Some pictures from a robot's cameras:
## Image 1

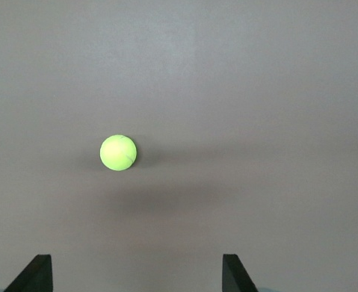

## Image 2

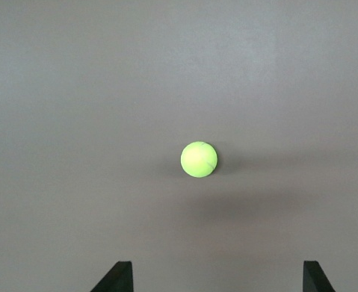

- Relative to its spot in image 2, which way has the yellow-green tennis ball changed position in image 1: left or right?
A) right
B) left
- B
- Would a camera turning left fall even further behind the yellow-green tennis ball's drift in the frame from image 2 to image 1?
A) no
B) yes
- A
